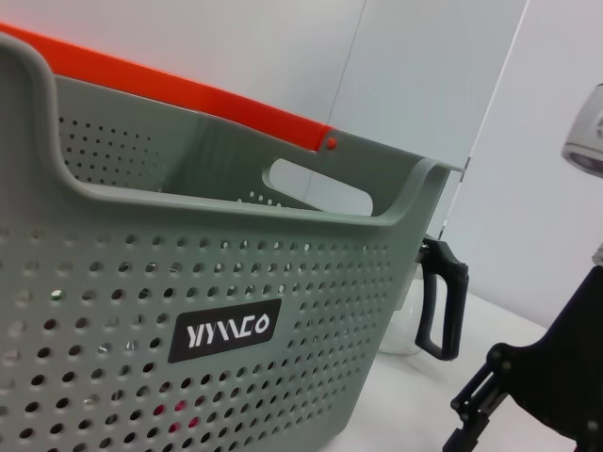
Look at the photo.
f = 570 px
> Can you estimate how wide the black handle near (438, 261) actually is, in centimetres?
3.9
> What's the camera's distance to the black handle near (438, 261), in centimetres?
53.5
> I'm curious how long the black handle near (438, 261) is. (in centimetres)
10.8
